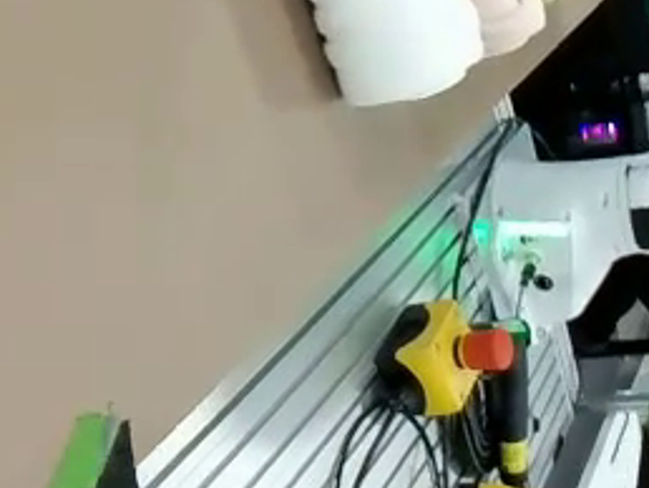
### checking depth order, point <396, 459> or point <318, 285> nearer the camera?
Point <318, 285>.

### In terms of depth, which comes first from the camera: point <132, 338> or point <489, 66>?
Point <132, 338>.

### Please give distance of point <318, 285> from point <396, 459>.
Approx. 37.9 centimeters.

### At what distance from the camera does point <449, 44> appear?
Approx. 44.7 centimeters.

### checking depth order, point <416, 237> or point <137, 227> nearer the camera?
Point <137, 227>.

